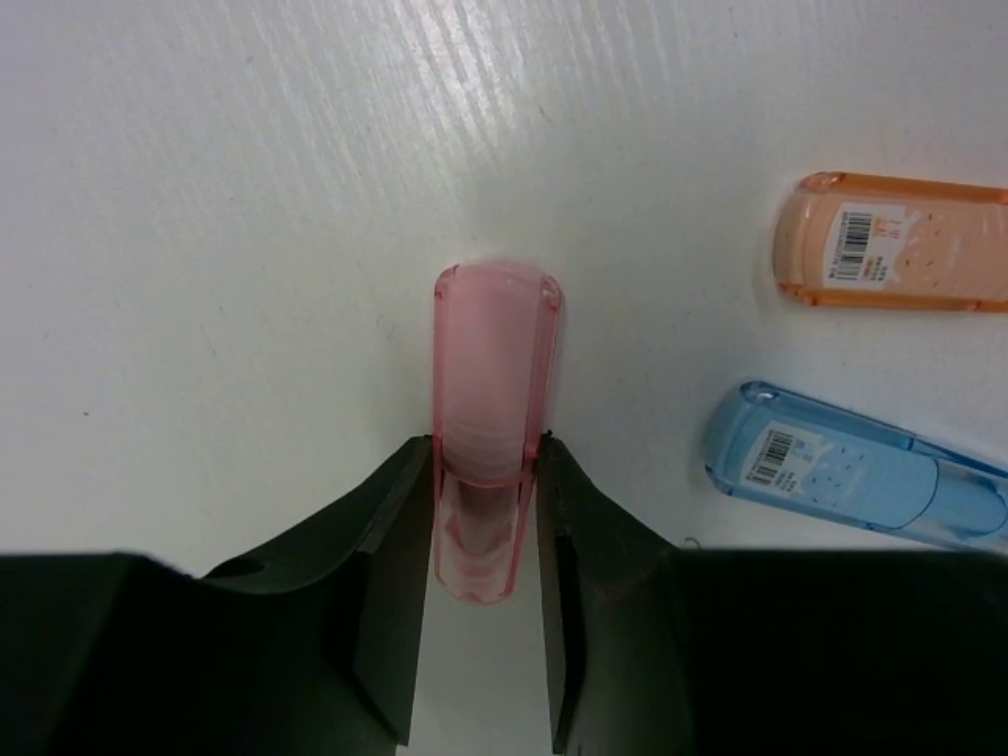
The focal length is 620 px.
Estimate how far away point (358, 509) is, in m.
0.10
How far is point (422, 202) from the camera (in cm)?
13.4
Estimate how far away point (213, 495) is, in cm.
16.0
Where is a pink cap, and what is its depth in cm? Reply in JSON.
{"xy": [495, 307], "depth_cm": 13.5}
